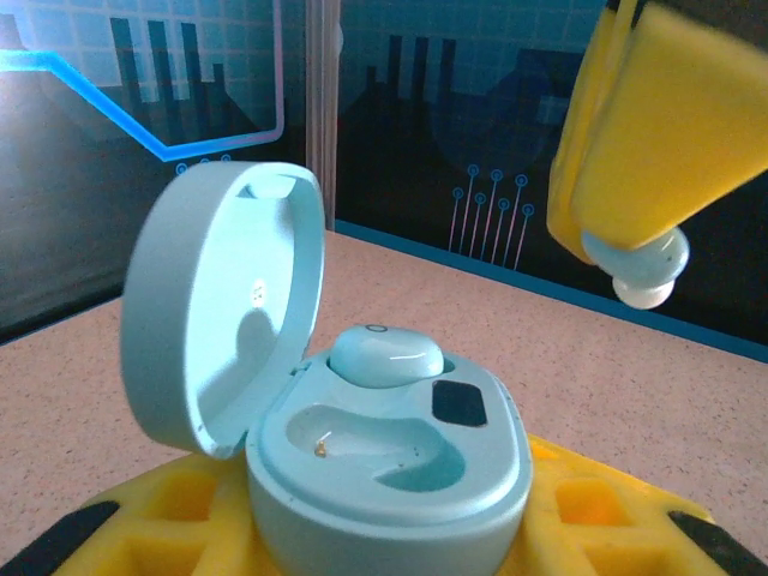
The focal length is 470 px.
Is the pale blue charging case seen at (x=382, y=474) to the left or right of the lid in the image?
right
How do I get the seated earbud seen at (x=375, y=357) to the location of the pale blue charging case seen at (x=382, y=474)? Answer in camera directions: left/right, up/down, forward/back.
right by 0.1 cm, then down by 1.1 cm, then back by 2.3 cm
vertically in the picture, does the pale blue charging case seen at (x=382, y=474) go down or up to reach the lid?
up
